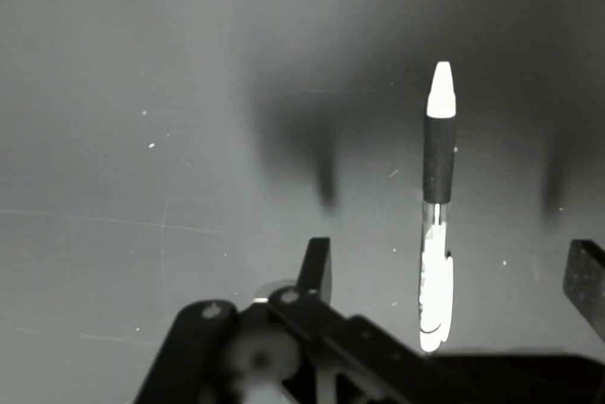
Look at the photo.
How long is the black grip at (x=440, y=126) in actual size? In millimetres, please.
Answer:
It measures roughly 36 millimetres.
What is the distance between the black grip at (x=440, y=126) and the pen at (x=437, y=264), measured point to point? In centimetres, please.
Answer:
It comes to 6 centimetres.
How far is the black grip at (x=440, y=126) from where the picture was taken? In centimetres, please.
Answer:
17 centimetres or so.
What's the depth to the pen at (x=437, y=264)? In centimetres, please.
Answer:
Around 20 centimetres.
